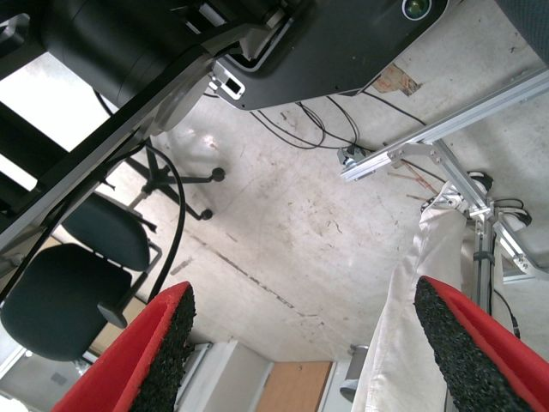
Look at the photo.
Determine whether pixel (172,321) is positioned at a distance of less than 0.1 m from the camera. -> Yes.
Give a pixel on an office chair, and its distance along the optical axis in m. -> (77,283), 1.5 m
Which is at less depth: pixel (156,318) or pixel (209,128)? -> pixel (156,318)
